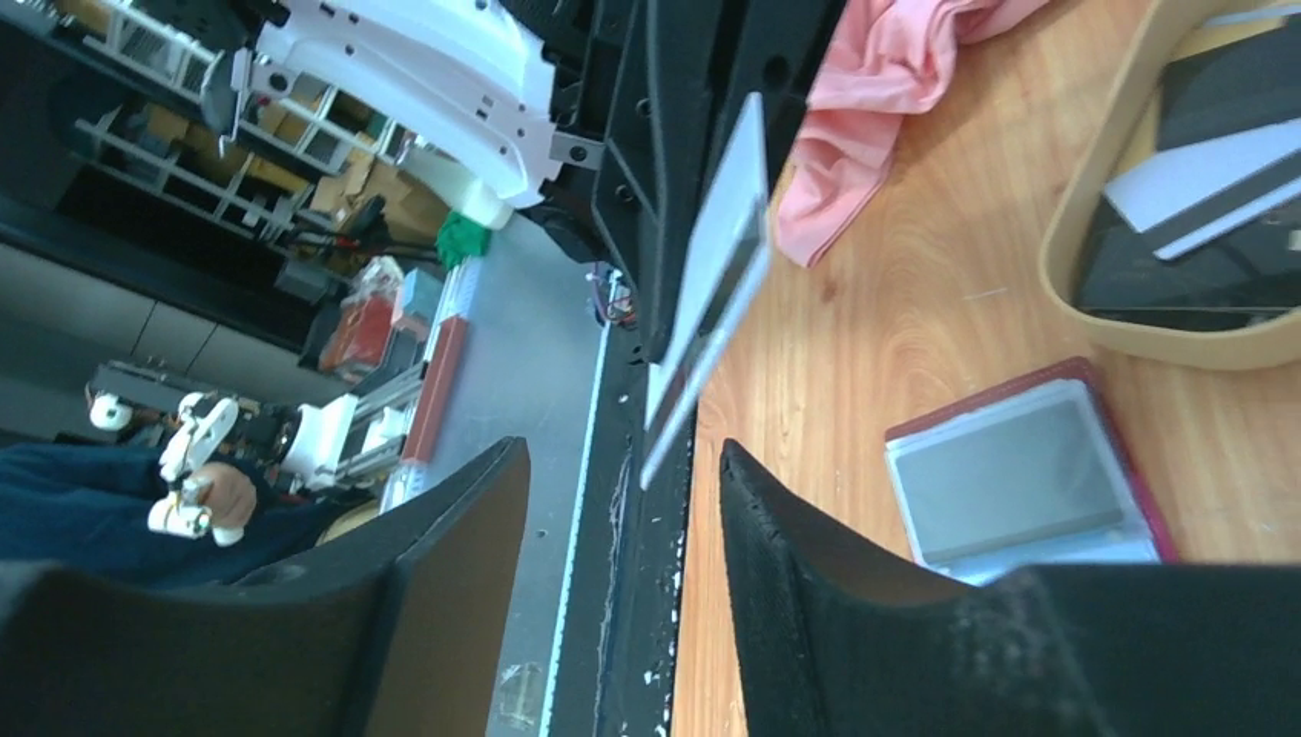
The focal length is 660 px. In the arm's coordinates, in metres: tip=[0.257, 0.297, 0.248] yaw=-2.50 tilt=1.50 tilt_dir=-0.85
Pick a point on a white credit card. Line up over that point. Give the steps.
White credit card: pixel (711, 295)
Spot straight below the gripper: (1004, 628)
Offset right in the picture ≈ 0.031 m, after correcting for the viewing angle (in raw pixels, the point is left of the landing spot)
Offset up in the picture ≈ 0.027 m
Picture right, in the arm's axes = (cos(yaw), sin(yaw)) = (cos(-2.50), sin(-2.50)) = (-0.801, -0.598)
Picture up, in the arm's axes = (-sin(yaw), cos(yaw)) = (0.598, -0.801)
Move = offset right × picture right + offset up × picture up = 0.031 × (-0.801, -0.598) + 0.027 × (0.598, -0.801) = (-0.009, -0.040) m
Goal = tip + move = (0.257, 0.297) + (-0.009, -0.040) = (0.248, 0.257) m
Distance to move = √((-0.009)² + (-0.040)²) = 0.041 m
Already lined up (within 0.02 m)? 0.041 ≥ 0.02, so no
